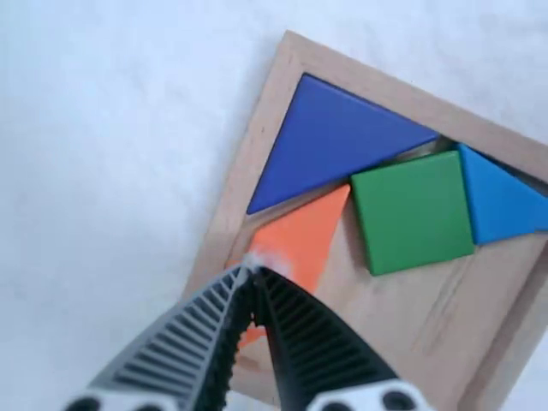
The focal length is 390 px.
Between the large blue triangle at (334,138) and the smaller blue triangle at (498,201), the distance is 55 mm.
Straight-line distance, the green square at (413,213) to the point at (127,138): 98 mm.
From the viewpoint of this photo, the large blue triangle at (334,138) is 123 mm away.
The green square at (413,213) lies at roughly 124 mm from the camera.
